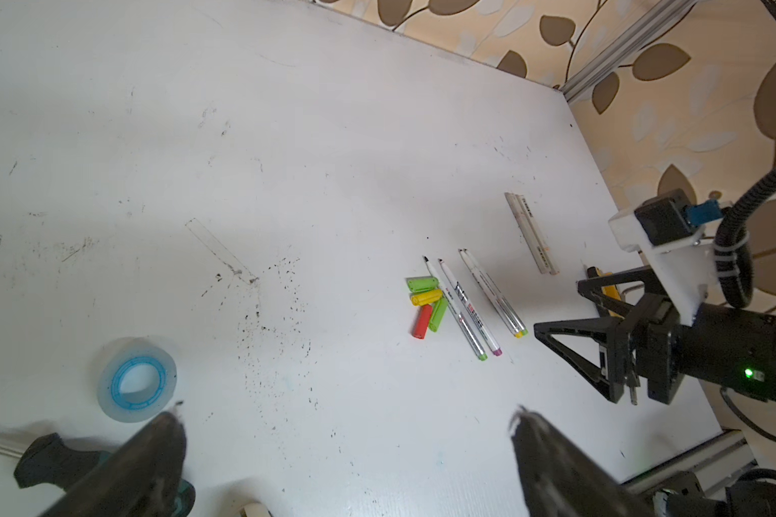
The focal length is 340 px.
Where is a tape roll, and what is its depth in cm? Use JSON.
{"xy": [131, 407], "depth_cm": 24.8}
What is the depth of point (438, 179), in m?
0.512
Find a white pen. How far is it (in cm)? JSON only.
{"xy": [450, 276], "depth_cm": 44.1}
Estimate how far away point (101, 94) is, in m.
0.346
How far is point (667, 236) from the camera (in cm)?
25.9
